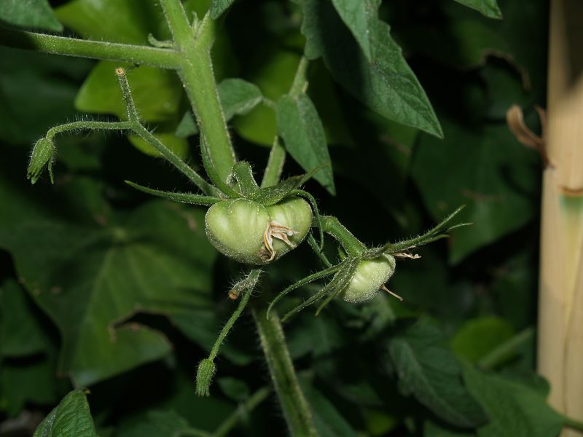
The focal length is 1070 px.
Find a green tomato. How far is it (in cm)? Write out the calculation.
Pixel: (257, 228)
Opposite edges: (206, 232), (311, 223)
Size in the image = √((311 − 206)² + (232 − 223)²) = 105 px
Actual size ≈ 2.9 cm
Depth = focal length × actual size / size in the image = 1070 × 2.9 / 105 = 29.6 cm
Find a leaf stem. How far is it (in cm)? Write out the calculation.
Pixel: (274, 164)
Opposite edges: (268, 186), (278, 137)
Size in the image = √((278 − 268)² + (186 − 137)²) = 50 px
Actual size ≈ 1.7 cm
Depth = focal length × actual size / size in the image = 1070 × 1.7 / 50 = 36.4 cm
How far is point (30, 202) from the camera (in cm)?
53.1
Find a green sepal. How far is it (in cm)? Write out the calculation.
Pixel: (420, 239)
Opposite edges: (365, 258), (471, 223)
Size in the image = √((471 − 365)² + (258 − 223)²) = 112 px
Actual size ≈ 3.3 cm
Depth = focal length × actual size / size in the image = 1070 × 3.3 / 112 = 31.5 cm
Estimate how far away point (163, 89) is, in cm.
44.4
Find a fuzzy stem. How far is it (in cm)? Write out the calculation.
Pixel: (238, 310)
Opposite edges: (210, 360), (257, 269)
Size in the image = √((257 − 210)² + (360 − 269)²) = 102 px
Actual size ≈ 3.0 cm
Depth = focal length × actual size / size in the image = 1070 × 3.0 / 102 = 31.5 cm
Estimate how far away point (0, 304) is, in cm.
53.2
